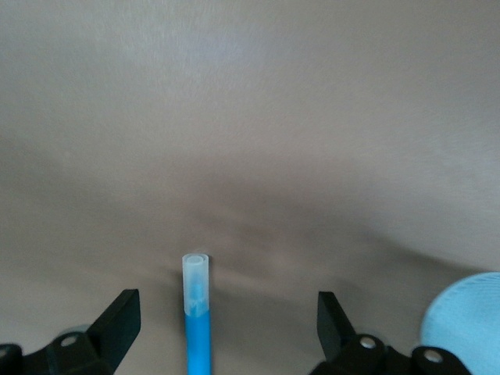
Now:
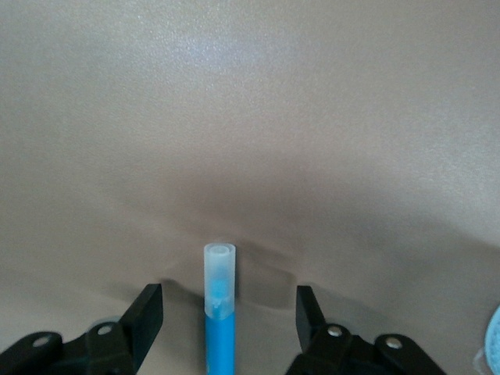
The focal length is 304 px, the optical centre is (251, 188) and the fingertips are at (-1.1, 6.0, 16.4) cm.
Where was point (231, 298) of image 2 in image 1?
[206, 298]
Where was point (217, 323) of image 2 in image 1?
[194, 320]
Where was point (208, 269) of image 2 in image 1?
[185, 275]
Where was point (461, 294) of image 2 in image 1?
[399, 295]
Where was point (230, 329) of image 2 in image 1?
[205, 324]
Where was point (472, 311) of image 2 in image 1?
[408, 309]
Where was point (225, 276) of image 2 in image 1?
[200, 281]
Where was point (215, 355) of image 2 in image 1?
[193, 346]
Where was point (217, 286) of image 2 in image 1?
[193, 289]
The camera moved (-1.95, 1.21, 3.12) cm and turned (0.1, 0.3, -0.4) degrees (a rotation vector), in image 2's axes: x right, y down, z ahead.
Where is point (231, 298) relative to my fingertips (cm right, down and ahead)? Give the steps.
Same point in image 1: (206, 298)
Lens distortion: small
Corrected for the turn = (206, 298) rotated by (-0.1, -0.3, 0.4) degrees = (204, 298)
Shift in x = 204 - 231 = -27 px
Pixels from centre = 204 - 251 = -47 px
Depth = (focal length · move right - pixels from centre · move ahead) / shift = (304 · (-1.95) - (-47) · 3.12) / (-27) = (-592.8 - (-146.64)) / (-27) = -446.16 / (-27) = 16.5 cm
Right of the camera = (x - centre x) · depth / focal length = (231 - 251) · 16.5 / 304 = -1.1 cm
Down from the camera = (y - centre y) · depth / focal length = (298 - 188) · 16.5 / 304 = 6.0 cm
Offset = (right, down, depth) - fingertips = (-1.1, 6.0, 16.5) - (-1.1, 6.0, 16.4) = (0.0, 0.0, 0.1) cm
Would closing now pinch that exact spot? yes
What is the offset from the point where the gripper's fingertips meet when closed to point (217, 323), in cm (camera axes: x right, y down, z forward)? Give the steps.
Same point in image 1: (194, 320)
Lens distortion: small
Corrected for the turn = (194, 320) rotated by (-0.1, -0.3, 0.4) degrees = (191, 320)
Shift in x = 191 - 217 = -26 px
Pixels from centre = 191 - 251 = -60 px
Depth = (focal length · move right - pixels from centre · move ahead) / shift = (304 · (-1.95) - (-60) · 3.12) / (-26) = (-592.8 - (-187.2)) / (-26) = -405.6 / (-26) = 15.6 cm
Right of the camera = (x - centre x) · depth / focal length = (217 - 251) · 15.6 / 304 = -1.7 cm
Down from the camera = (y - centre y) · depth / focal length = (323 - 188) · 15.6 / 304 = 6.9 cm
Offset = (right, down, depth) - fingertips = (-1.7, 6.9, 15.6) - (-1.1, 6.0, 16.4) = (-0.6, 0.9, -0.8) cm
Would closing now pinch that exact spot? yes
